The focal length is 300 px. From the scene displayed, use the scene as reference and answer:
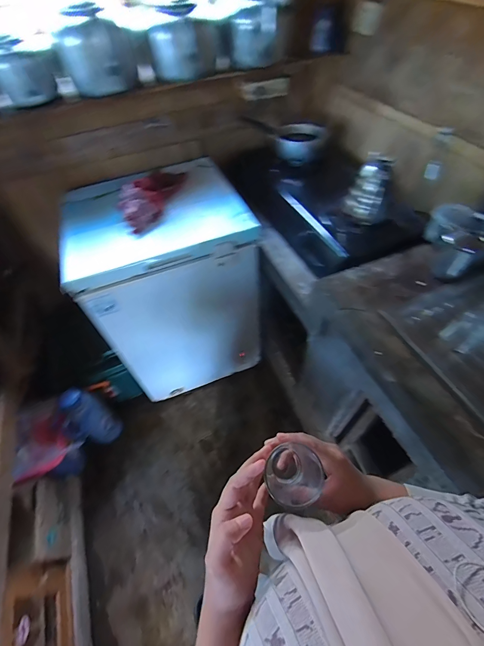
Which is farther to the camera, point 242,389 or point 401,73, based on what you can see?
point 242,389

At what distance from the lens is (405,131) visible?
0.994 m

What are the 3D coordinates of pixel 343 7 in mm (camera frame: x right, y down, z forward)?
(345, -1070, 1026)

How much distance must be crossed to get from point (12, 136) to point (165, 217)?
0.566 m

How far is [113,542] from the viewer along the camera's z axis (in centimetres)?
112.7

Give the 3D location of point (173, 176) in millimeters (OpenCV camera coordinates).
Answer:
(-265, -569, 1176)

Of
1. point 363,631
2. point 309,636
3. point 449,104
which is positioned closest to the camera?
point 363,631

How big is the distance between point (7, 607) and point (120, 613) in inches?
17.17

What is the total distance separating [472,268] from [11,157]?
1.413 meters

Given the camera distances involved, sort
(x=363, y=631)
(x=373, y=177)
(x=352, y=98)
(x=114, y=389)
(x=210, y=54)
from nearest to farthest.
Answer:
(x=363, y=631), (x=373, y=177), (x=210, y=54), (x=352, y=98), (x=114, y=389)

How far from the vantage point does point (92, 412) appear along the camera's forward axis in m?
1.257

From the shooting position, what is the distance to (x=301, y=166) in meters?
1.149

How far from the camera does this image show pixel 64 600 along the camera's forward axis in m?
0.970

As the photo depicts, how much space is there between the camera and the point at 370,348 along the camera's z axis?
626 millimetres

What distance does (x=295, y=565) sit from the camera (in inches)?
10.58

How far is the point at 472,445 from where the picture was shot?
49.2cm

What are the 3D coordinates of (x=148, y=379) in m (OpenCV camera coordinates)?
(-0.415, 0.248, 1.335)

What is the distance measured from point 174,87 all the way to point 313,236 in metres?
0.697

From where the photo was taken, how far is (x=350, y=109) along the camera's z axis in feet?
3.871

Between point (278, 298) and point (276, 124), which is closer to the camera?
point (278, 298)

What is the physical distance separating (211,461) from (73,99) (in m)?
1.411

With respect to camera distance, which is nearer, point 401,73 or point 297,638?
point 297,638

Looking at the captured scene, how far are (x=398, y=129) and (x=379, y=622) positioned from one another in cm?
127.1
